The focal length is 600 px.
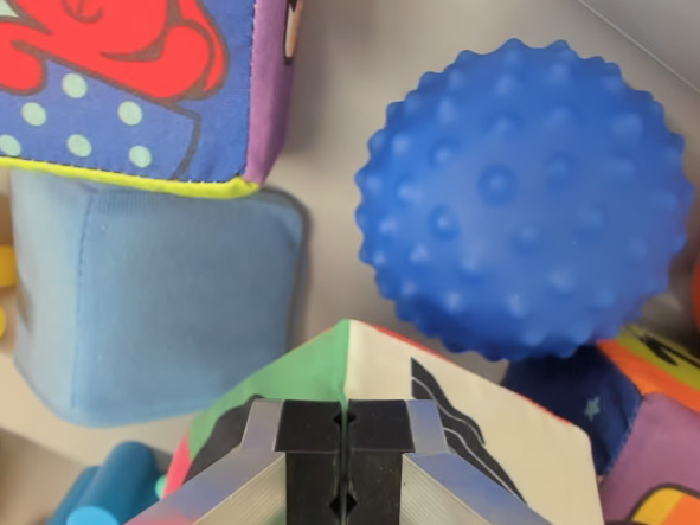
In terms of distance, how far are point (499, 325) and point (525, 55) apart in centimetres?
6.1

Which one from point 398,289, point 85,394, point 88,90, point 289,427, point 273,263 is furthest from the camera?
point 273,263

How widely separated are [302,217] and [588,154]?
0.356 feet

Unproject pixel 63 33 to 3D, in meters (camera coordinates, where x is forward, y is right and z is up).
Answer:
(0.124, -0.059, 0.047)

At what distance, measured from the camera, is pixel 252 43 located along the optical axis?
126 millimetres

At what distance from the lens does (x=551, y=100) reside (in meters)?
0.123

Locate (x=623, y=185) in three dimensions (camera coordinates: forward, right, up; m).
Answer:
(0.128, 0.058, 0.016)

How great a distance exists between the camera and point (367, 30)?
192 mm

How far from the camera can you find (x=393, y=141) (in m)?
0.136

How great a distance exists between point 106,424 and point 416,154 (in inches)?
4.94

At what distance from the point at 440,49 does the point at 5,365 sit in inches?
7.75

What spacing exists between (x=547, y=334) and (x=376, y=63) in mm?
105

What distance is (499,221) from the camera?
130 millimetres

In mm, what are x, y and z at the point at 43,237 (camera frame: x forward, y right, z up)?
(181, -92, 7)

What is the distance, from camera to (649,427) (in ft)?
0.479

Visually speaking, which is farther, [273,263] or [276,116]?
[273,263]

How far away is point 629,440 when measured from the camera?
14.7 cm

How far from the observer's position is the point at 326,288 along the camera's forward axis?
218mm

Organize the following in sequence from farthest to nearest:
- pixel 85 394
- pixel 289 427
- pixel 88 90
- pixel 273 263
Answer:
pixel 273 263 > pixel 85 394 > pixel 88 90 > pixel 289 427

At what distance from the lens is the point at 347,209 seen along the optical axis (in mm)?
210

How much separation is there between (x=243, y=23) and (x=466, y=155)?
0.054 meters

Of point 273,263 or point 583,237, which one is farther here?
point 273,263

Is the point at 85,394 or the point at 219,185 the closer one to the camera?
the point at 219,185
